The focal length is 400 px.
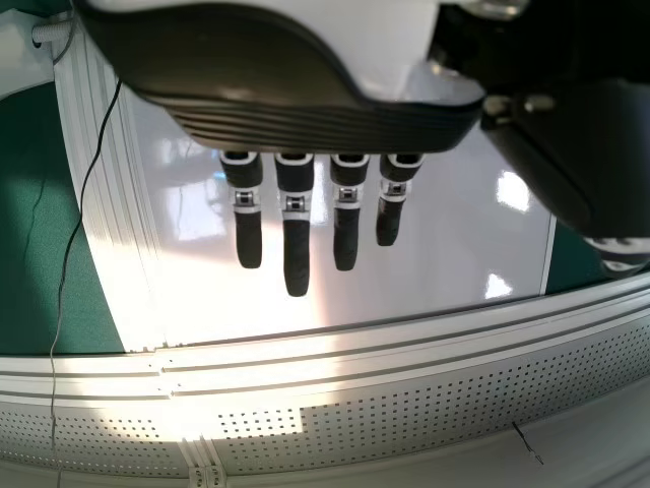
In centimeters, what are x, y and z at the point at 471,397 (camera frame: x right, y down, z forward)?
(27.1, 32.0, 70.8)

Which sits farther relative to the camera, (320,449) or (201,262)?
(320,449)

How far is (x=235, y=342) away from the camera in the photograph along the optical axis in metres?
0.612

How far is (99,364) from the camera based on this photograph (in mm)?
603

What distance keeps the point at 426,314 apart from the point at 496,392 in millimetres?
268

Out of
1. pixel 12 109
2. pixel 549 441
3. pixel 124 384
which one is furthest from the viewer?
pixel 549 441

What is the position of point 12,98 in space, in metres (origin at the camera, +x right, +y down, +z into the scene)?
(-0.466, -0.198, 0.442)

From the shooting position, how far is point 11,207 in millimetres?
500

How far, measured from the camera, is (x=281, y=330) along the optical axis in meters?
0.612

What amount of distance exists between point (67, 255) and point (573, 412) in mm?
1096

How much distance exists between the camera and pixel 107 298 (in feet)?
1.846

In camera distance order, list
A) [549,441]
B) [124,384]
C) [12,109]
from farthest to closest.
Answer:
1. [549,441]
2. [124,384]
3. [12,109]

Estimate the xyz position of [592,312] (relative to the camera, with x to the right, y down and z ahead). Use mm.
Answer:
(522, 159, 685)

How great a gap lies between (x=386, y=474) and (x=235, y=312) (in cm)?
46.4

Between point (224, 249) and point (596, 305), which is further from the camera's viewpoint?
point (596, 305)

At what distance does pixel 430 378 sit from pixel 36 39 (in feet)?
2.641

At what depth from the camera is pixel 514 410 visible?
29.67 inches

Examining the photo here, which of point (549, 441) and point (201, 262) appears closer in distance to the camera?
point (201, 262)

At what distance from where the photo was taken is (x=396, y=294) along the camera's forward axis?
612 millimetres

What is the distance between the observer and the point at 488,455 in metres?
0.722

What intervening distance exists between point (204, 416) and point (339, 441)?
0.860 feet

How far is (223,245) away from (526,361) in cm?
59.8

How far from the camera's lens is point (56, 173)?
19.36 inches
